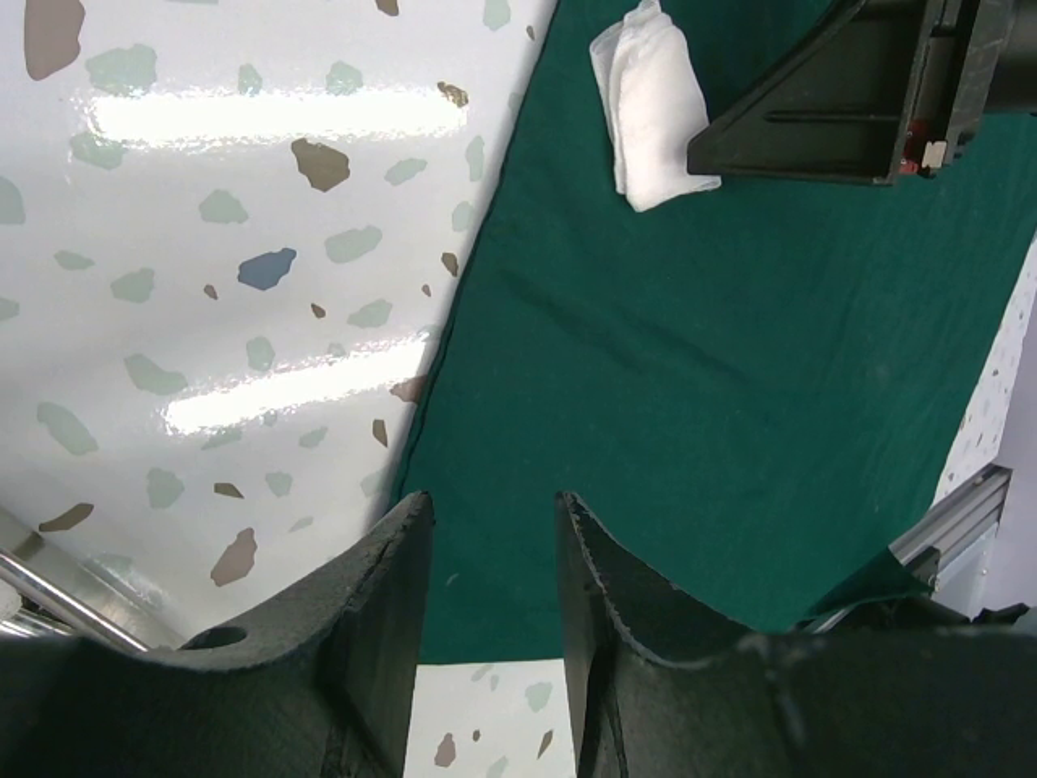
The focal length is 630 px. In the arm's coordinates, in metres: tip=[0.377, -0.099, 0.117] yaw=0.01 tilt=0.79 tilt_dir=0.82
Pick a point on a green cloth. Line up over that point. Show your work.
Green cloth: at (742, 363)
Where the gripper would land: (338, 390)
Error right in the image ~ 0.242 m
Error up in the image ~ -0.023 m (measured parallel to the ground, though from here the point appears above the landing spot)
Image right, in the arm's axes = (cos(yaw), sin(yaw)) = (cos(0.01), sin(0.01)) = (1.000, 0.010)
Image up, in the arm's axes = (-sin(yaw), cos(yaw)) = (-0.010, 1.000)
Move = error right * image right + error up * image up = 0.242 * (1.000, 0.010) + (-0.023) * (-0.010, 1.000) = (0.242, -0.021) m
Goal = tip + move = (0.377, -0.099) + (0.242, -0.021) = (0.619, -0.120) m
Length of the move = sqrt(0.242**2 + (-0.021)**2) = 0.243 m
Lined up before moving (within 0.02 m)? 0.243 >= 0.02, so no
